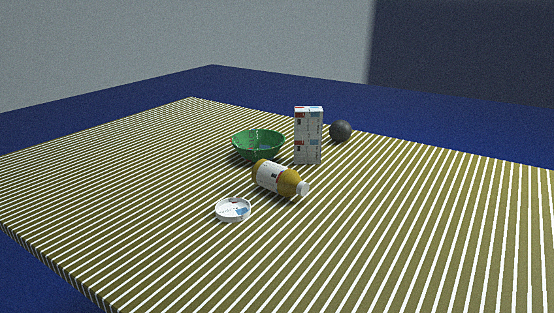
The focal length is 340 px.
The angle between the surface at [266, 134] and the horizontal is 60 degrees.
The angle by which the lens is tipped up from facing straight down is 64 degrees.
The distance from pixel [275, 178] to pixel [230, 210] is 4.5 inches.
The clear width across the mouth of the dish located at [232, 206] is 2.7 inches.
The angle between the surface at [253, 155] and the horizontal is 58 degrees.
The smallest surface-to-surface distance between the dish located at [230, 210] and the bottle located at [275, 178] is 2.3 inches.
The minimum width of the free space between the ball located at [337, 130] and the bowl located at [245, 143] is 5.8 inches.
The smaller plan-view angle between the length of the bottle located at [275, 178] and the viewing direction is 49 degrees.
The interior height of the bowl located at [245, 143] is 1.8 inches.
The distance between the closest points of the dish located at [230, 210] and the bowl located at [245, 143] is 6.5 inches.
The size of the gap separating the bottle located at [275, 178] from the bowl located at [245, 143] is 2.3 inches.
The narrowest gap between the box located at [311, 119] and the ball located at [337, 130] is 3.8 inches.
